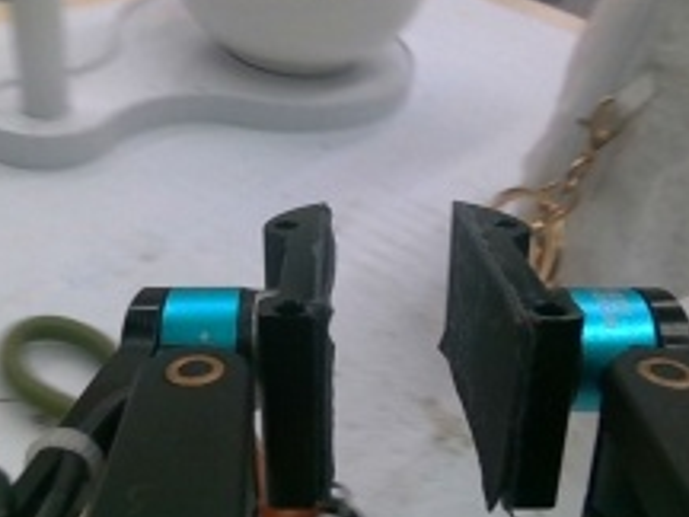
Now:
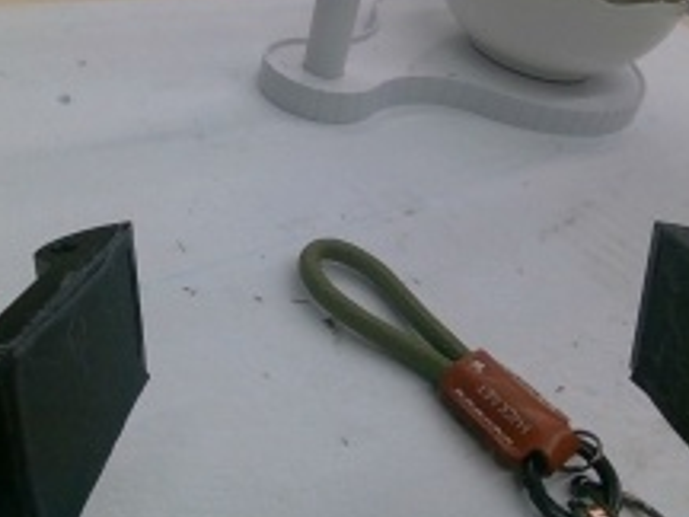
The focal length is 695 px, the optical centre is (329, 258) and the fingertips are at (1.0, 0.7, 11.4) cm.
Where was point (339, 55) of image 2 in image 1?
[57, 92]
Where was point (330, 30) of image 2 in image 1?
[36, 66]
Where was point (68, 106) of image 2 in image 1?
out of view
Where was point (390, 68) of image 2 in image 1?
[129, 94]
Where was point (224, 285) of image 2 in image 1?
out of view
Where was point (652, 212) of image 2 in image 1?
[424, 198]
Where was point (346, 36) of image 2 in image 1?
[59, 70]
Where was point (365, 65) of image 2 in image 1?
[98, 96]
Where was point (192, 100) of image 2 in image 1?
out of view
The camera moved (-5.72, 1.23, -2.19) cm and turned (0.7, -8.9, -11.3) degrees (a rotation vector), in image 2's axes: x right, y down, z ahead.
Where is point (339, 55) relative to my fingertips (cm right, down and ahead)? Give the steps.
Match in image 1: (57, 92)
Lens distortion: small
Corrected for the turn = (57, 92) rotated by (-0.7, 8.9, 11.3) degrees = (210, 70)
Shift in x = 210 - 339 = -129 px
Pixels from centre = 210 - 329 = -119 px
Depth = (focal length * move right - pixels from centre * move ahead) / shift = (695 * (-5.72) - (-119) * (-2.19)) / (-129) = (-3975.4 - 260.61) / (-129) = -4236.01 / (-129) = 32.8 cm
Right of the camera = (x - centre x) * depth / focal length = (339 - 329) * 32.8 / 695 = 0.5 cm
Down from the camera = (y - centre y) * depth / focal length = (55 - 258) * 32.8 / 695 = -9.6 cm
Offset = (right, down, depth) - fingertips = (0.5, -9.6, 32.8) - (1.0, 0.7, 11.4) = (-0.5, -10.3, 21.4) cm
Would the fingertips close on that exact spot? no
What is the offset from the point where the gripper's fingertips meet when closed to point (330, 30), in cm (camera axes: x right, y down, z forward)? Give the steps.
Match in image 1: (36, 66)
Lens distortion: small
Corrected for the turn = (36, 66) rotated by (-0.7, 8.9, 11.3) degrees = (196, 43)
Shift in x = 196 - 330 = -134 px
Pixels from centre = 196 - 329 = -133 px
Depth = (focal length * move right - pixels from centre * move ahead) / shift = (695 * (-5.72) - (-133) * (-2.19)) / (-134) = (-3975.4 - 291.27) / (-134) = -4266.67 / (-134) = 31.8 cm
Right of the camera = (x - centre x) * depth / focal length = (330 - 329) * 31.8 / 695 = 0.0 cm
Down from the camera = (y - centre y) * depth / focal length = (30 - 258) * 31.8 / 695 = -10.4 cm
Offset = (right, down, depth) - fingertips = (0.0, -10.4, 31.8) - (1.0, 0.7, 11.4) = (-1.0, -11.1, 20.4) cm
Would the fingertips close on that exact spot? no
